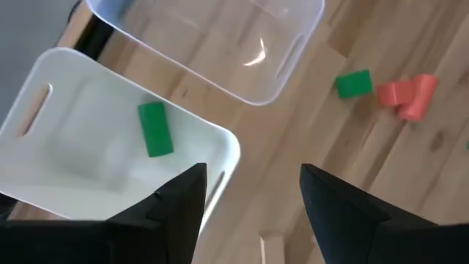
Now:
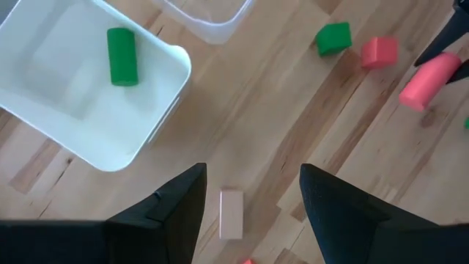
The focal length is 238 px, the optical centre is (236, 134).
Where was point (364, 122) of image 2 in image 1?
[382, 154]
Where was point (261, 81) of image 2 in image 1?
[289, 130]
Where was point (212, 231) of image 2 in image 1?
out of view
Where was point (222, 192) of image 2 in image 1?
[262, 237]
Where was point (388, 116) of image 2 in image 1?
[402, 146]
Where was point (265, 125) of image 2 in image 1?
[296, 170]
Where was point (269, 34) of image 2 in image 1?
[292, 82]
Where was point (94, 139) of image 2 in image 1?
hidden
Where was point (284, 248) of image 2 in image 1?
out of view
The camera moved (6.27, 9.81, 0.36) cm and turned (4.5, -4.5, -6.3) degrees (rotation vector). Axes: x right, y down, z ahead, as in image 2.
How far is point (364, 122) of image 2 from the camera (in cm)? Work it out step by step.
In image 1: (382, 154)
Lens distortion: small
With the camera's turn undone = (382, 154) rotated by (-4.5, 4.5, 6.3) degrees = (407, 193)
Disparity in y = 193 - 122 = 71 px
Pixels from centre = 193 - 134 = 59 px
Depth = (focal length * move down - pixels from centre * move ahead) / disparity = (238 * 9.81 - 59 * 0.36) / 71 = (2334.78 - 21.24) / 71 = 2313.54 / 71 = 32.6 cm
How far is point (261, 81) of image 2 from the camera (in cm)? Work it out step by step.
In image 1: (289, 130)
Lens distortion: small
With the camera's turn undone = (289, 130) rotated by (-4.5, 4.5, 6.3) degrees = (308, 156)
Disparity in y = 156 - 81 = 75 px
Pixels from centre = 156 - 134 = 22 px
Depth = (focal length * move down - pixels from centre * move ahead) / disparity = (238 * 9.81 - 22 * 0.36) / 75 = (2334.78 - 7.92) / 75 = 2326.86 / 75 = 31.0 cm
